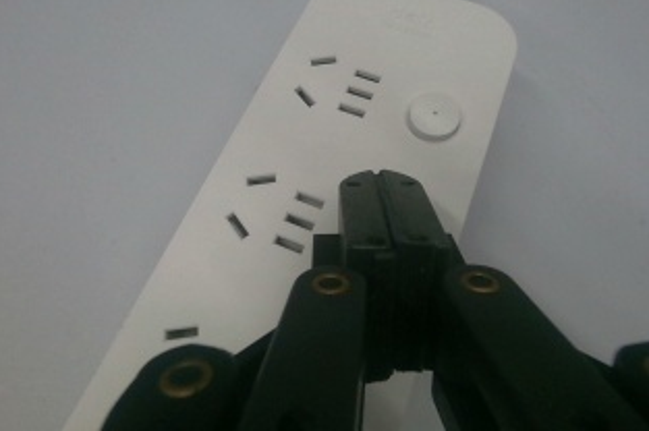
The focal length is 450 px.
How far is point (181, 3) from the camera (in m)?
0.189
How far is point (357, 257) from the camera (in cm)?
7.3
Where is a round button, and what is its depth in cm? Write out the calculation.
Position in the image: (432, 119)
Endpoints: (407, 117), (461, 117)
Span in pixels = 461 − 407 = 54 px
Actual span ≈ 1.5 cm
Distance from the camera = focal length × actual span ÷ span in pixels = 450 × 1.5 ÷ 54 = 12.5 cm
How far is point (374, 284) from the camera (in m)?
0.073
